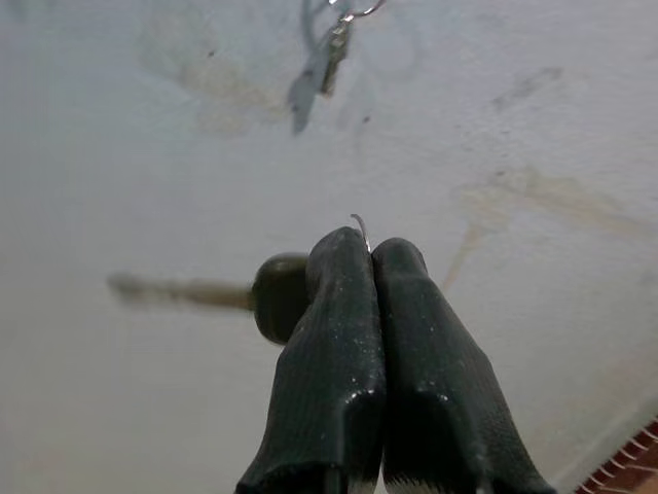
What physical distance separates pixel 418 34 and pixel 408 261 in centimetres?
25.0

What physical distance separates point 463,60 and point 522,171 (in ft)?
0.340

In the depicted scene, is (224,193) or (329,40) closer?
(329,40)

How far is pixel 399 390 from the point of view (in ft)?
0.193

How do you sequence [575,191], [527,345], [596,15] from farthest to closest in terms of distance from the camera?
[527,345], [575,191], [596,15]

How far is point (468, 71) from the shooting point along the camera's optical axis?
296 millimetres

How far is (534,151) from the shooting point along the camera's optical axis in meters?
0.326

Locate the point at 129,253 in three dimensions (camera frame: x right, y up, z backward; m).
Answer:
(-0.180, -0.011, -0.366)

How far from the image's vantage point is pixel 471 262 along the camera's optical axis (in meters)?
0.376

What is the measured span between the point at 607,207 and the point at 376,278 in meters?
0.353

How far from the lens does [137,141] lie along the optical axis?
1.039 feet

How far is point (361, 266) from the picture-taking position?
0.081 m

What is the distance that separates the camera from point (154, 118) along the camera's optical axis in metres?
0.308

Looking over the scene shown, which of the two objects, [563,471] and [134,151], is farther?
[563,471]

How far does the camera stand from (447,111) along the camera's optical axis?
1.017 ft

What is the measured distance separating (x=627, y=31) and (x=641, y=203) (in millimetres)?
142

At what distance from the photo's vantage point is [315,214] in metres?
0.350

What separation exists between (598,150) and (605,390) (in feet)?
0.931

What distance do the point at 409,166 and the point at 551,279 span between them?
0.593ft

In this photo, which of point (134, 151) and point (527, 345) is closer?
point (134, 151)

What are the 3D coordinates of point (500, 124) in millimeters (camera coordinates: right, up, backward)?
(130, 90, -315)

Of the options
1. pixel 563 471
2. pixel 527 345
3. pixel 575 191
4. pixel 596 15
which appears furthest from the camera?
pixel 563 471

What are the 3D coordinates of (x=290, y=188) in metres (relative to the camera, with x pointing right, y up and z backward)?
(-0.033, 0.043, -0.338)
